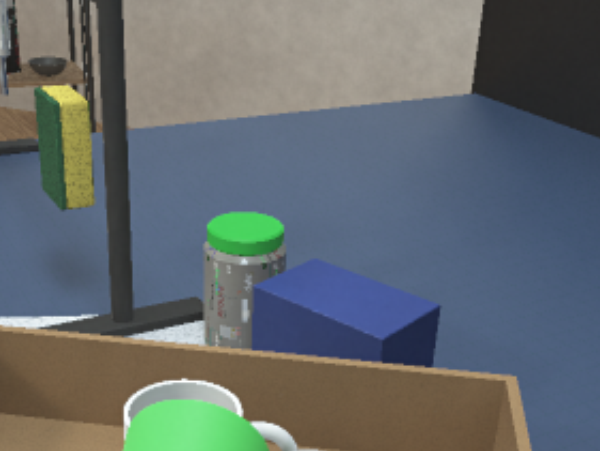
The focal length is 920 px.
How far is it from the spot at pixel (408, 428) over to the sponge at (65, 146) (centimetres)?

38.6

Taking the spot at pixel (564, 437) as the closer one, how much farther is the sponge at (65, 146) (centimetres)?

10.8

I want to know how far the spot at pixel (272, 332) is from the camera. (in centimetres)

72.0

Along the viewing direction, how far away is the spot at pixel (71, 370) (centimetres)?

65.5

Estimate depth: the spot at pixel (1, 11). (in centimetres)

104.2

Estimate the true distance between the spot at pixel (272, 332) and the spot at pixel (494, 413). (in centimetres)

18.7

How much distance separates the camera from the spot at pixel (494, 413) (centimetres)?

63.0

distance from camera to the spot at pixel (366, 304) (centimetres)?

69.8

